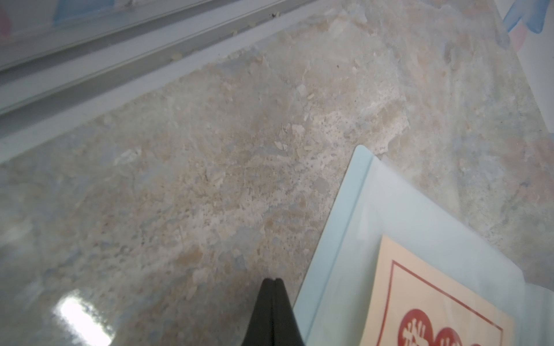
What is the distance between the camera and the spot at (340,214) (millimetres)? Somewhere near 121 mm.
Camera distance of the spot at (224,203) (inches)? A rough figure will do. 4 in from the camera.
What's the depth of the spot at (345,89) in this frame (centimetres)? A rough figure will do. Around 14 cm.
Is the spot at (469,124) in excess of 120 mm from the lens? yep
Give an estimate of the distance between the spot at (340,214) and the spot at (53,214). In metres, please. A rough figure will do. I get 0.13 m.
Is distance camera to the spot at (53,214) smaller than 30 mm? nope
